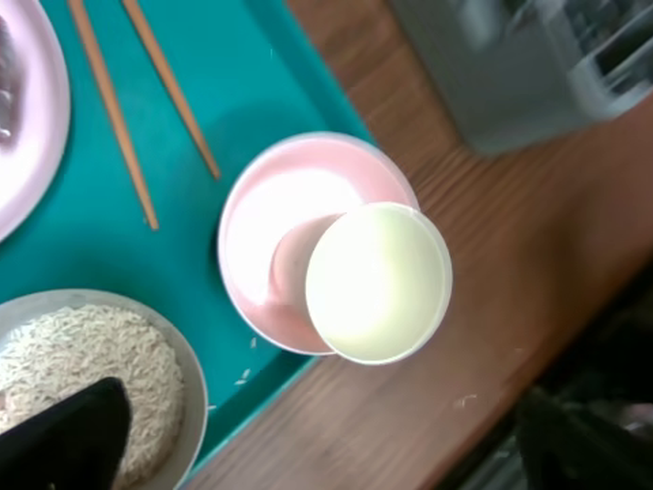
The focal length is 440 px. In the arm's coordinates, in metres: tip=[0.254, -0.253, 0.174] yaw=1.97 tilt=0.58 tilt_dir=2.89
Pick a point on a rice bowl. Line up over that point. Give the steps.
Rice bowl: at (65, 369)
Where the gripper would land: (213, 300)
Gap right in the picture ≈ -0.076 m
Gap up in the picture ≈ -0.031 m
Picture right, in the arm's axes = (cos(yaw), sin(yaw)) = (cos(1.97), sin(1.97)) = (-0.389, 0.921)
Picture up, in the arm's axes = (-sin(yaw), cos(yaw)) = (-0.921, -0.389)
Move = gap right · picture right + gap up · picture up = -0.076 · (-0.389, 0.921) + (-0.031) · (-0.921, -0.389) = (0.058, -0.058) m
New position = tip + move = (0.254, -0.253) + (0.058, -0.058) = (0.312, -0.311) m
Length of the move = √(0.058² + (-0.058)²) = 0.082 m
Lined up before the move (within 0.02 m)? 0.082 ≥ 0.02, so no
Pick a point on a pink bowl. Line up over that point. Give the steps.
Pink bowl: at (257, 218)
Where the gripper would land: (213, 300)
Gap right in the picture ≈ 0.019 m
Gap up in the picture ≈ 0.048 m
Picture right, in the arm's axes = (cos(yaw), sin(yaw)) = (cos(1.97), sin(1.97)) = (-0.389, 0.921)
Picture up, in the arm's axes = (-sin(yaw), cos(yaw)) = (-0.921, -0.389)
Move = gap right · picture right + gap up · picture up = 0.019 · (-0.389, 0.921) + 0.048 · (-0.921, -0.389) = (-0.052, -0.001) m
New position = tip + move = (0.254, -0.253) + (-0.052, -0.001) = (0.202, -0.254) m
Length of the move = √((-0.052)² + (-0.001)²) = 0.052 m
Lined up before the move (within 0.02 m)? 0.052 ≥ 0.02, so no
